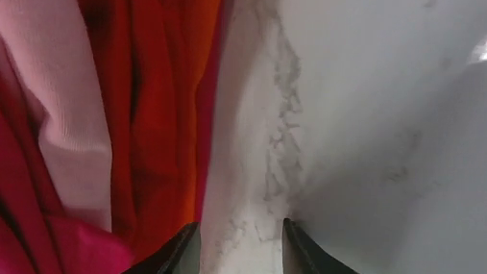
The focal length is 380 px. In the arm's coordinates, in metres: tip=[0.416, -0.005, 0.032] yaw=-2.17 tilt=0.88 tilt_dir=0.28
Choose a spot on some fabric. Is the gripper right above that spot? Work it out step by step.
Fabric: at (30, 3)
Where the gripper would land: (266, 218)
Error right in the image ≈ -0.011 m
Error up in the image ≈ 0.080 m
Image right, in the arm's axes = (cos(yaw), sin(yaw)) = (cos(-2.17), sin(-2.17)) = (-0.564, -0.826)
Image up, in the arm's axes = (-sin(yaw), cos(yaw)) = (0.826, -0.564)
Move = error right × image right + error up × image up = -0.011 × (-0.564, -0.826) + 0.080 × (0.826, -0.564) = (0.072, -0.036) m
New position = tip + move = (0.416, -0.005) + (0.072, -0.036) = (0.488, -0.041) m
Length of the move = √(0.072² + (-0.036)²) = 0.080 m
Lined up (within 0.02 m)? 0.080 ≥ 0.02, so no
